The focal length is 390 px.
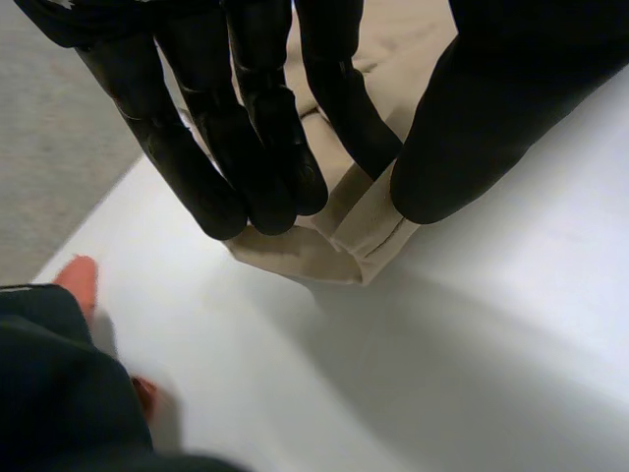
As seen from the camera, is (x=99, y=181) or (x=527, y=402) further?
(x=99, y=181)

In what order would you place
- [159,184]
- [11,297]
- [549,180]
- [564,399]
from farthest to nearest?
[159,184], [11,297], [549,180], [564,399]

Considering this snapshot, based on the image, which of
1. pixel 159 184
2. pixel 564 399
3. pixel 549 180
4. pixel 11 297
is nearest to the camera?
pixel 564 399

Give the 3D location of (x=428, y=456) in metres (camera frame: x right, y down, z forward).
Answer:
(0.048, 0.092, 0.163)

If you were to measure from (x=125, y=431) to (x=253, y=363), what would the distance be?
77 mm

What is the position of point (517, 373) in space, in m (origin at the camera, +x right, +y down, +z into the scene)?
(0.086, 0.057, 0.163)

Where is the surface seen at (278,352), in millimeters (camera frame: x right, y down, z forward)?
(-22, 68, 232)

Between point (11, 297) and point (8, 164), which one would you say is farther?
point (8, 164)

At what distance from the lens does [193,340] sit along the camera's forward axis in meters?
0.280

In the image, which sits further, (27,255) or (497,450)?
(27,255)

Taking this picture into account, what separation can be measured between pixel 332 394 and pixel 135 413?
0.330 feet

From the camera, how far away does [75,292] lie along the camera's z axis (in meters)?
0.412

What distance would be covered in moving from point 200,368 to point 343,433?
0.386 feet

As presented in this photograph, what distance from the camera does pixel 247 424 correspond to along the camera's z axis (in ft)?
0.701

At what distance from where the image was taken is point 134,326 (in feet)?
1.088

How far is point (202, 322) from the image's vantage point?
0.287 m

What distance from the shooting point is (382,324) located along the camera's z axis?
0.681 feet

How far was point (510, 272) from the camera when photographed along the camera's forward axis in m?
0.188

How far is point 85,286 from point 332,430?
0.345 metres

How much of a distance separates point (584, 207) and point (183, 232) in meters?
0.329

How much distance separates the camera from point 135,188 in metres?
0.545

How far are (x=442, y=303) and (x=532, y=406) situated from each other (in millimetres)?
60

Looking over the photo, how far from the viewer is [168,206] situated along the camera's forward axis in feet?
1.454
